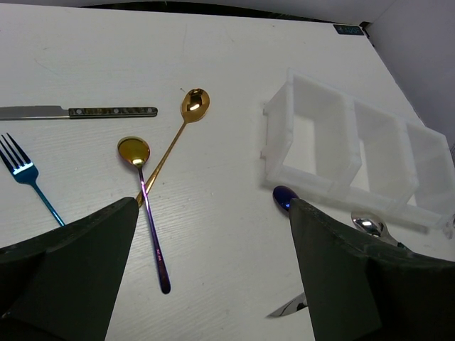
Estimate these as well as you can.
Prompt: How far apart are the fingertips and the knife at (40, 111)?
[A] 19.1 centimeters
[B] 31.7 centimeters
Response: B

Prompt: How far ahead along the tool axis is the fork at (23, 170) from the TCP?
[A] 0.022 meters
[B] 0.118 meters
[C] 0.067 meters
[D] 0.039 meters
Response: B

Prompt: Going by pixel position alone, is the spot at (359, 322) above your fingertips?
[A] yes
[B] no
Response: B

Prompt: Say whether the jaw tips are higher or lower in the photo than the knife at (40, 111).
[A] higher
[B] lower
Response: B

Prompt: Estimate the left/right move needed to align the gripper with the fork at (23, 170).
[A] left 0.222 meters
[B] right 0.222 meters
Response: A

